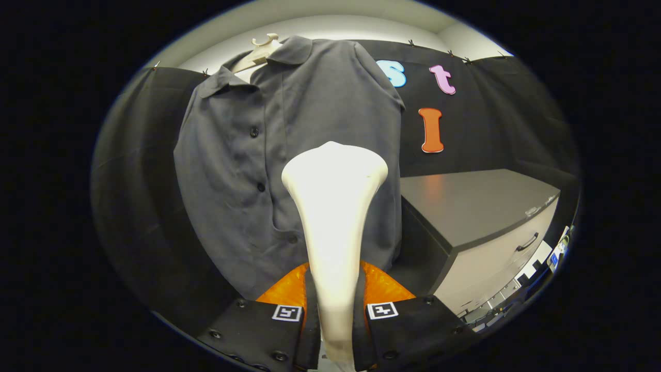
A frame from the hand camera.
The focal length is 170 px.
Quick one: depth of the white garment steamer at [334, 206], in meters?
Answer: The camera is 0.126 m from the white garment steamer at [334, 206].
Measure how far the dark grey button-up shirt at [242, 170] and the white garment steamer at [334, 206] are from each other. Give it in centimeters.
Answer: Around 20.0 cm, point to point.
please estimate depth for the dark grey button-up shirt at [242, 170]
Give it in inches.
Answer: That's 9.6 in.
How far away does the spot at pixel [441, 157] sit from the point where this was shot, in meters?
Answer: It's roughly 0.903 m from the lens.
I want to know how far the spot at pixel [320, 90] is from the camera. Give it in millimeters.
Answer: Estimated at 217 mm.
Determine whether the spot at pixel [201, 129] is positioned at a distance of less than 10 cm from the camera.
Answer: nope
